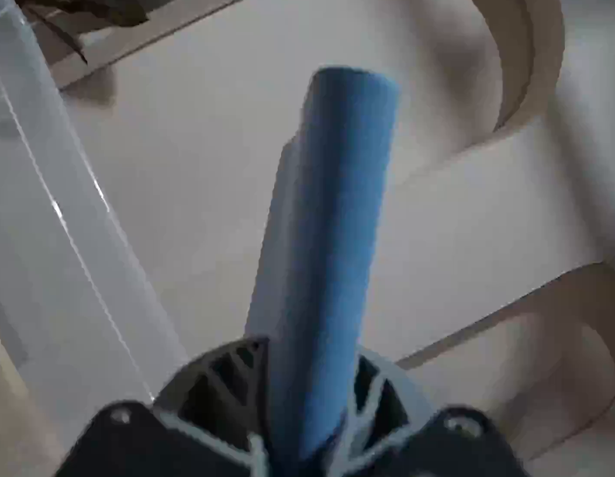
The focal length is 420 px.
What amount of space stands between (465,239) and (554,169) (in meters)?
0.37

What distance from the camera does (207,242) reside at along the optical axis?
1431 millimetres

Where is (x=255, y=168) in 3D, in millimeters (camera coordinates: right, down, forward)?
(-175, -235, 1413)

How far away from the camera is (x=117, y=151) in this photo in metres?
1.38

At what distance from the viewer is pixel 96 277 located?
33.1 cm

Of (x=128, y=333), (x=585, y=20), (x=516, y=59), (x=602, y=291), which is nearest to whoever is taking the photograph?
(x=128, y=333)

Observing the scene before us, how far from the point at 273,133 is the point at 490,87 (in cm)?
78.3

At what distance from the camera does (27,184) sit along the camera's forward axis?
0.33m

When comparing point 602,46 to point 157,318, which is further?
point 602,46

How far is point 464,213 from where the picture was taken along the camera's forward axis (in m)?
1.29

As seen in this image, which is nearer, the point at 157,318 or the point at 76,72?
the point at 157,318

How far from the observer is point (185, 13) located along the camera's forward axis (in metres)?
1.25

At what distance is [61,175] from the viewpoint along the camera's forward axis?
0.32m

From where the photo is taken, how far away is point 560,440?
164.2 centimetres

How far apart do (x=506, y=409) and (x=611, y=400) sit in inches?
19.75

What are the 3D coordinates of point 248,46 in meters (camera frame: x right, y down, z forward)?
(-0.194, -0.642, 1.359)

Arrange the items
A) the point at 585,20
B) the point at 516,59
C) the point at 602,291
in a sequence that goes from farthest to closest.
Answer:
the point at 602,291
the point at 516,59
the point at 585,20

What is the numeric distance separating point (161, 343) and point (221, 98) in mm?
1186

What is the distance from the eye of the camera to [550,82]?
1.29 m

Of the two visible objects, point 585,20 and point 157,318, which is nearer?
point 157,318

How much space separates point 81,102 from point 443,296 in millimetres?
1361

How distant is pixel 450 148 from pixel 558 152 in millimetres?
344

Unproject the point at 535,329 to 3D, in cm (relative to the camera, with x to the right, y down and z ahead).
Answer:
(86.9, 35.0, 156.7)
